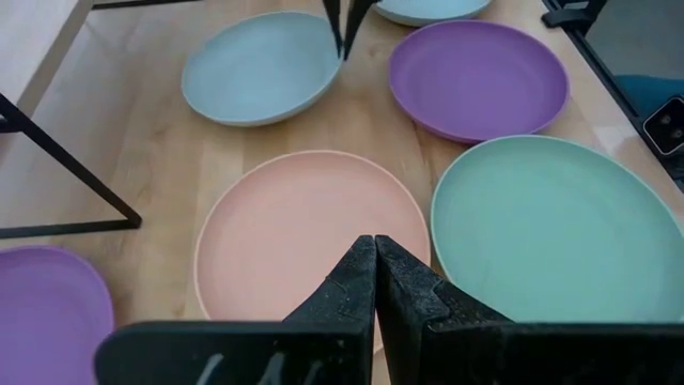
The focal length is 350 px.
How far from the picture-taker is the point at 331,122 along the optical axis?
392 millimetres

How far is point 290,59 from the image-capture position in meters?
0.444

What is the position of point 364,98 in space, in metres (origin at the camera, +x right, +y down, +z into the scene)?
(0.024, -0.115, 0.408)

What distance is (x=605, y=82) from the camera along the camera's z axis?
402 mm

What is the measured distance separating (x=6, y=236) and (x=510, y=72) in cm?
56.7

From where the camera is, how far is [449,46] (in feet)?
1.425

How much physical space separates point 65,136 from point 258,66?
242mm

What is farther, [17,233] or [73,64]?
[73,64]

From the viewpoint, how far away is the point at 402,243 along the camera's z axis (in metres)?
0.304

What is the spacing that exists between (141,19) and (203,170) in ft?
1.079

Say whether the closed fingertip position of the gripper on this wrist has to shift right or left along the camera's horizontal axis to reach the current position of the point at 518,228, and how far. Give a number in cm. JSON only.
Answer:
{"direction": "right", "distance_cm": 14.8}

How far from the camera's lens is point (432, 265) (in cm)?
29.5

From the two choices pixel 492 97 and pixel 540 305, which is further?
pixel 492 97

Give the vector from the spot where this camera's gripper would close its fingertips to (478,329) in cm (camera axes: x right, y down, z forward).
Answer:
(0.6, -0.3, -6.8)

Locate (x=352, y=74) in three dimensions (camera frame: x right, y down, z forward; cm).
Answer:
(0.9, -15.2, 43.2)

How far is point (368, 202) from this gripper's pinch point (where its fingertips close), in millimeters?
226

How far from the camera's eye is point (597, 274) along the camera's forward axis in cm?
28.6

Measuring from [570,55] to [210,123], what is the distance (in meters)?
0.451

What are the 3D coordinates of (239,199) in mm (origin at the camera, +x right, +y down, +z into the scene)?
(-100, 3, 331)

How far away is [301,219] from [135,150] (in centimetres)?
21.7

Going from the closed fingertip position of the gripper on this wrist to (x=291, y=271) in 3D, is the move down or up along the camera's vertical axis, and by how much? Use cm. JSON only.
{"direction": "down", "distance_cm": 4.6}

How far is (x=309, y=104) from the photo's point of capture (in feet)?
1.200

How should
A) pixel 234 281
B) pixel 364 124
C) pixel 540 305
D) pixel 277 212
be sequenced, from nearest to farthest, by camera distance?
1. pixel 540 305
2. pixel 234 281
3. pixel 277 212
4. pixel 364 124

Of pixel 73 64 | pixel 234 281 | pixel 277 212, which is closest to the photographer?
pixel 234 281

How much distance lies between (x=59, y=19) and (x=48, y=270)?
209mm

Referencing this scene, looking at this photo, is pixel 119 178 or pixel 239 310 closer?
pixel 239 310

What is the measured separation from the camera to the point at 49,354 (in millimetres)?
276
